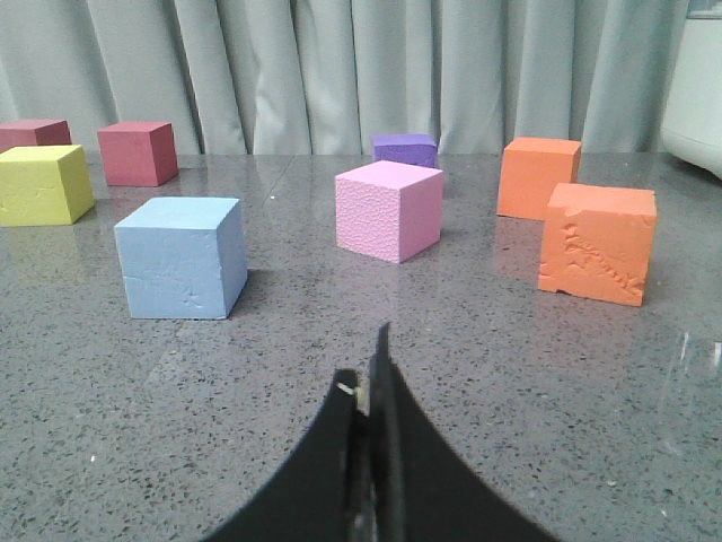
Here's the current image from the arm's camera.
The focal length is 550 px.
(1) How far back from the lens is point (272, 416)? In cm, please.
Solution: ~25.9 centimetres
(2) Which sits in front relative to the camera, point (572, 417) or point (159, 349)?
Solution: point (572, 417)
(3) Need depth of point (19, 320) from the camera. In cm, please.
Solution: ~34.6 centimetres
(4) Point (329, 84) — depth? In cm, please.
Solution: ~73.0 centimetres
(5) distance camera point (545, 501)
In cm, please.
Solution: ~21.1 centimetres
